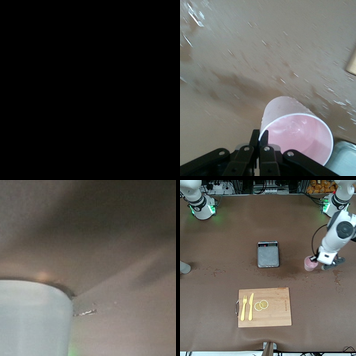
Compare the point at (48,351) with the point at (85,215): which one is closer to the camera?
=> the point at (85,215)
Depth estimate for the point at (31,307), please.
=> about 163 millimeters
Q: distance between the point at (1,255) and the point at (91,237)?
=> about 37 millimeters
